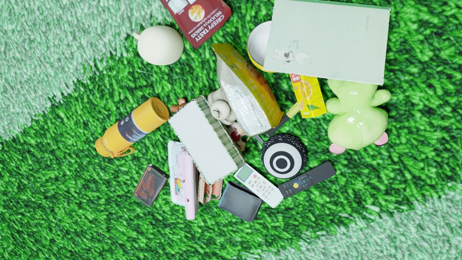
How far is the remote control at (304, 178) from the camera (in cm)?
86.1
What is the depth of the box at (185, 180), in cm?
92.9
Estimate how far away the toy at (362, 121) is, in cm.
75.4
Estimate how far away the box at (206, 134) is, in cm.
82.0
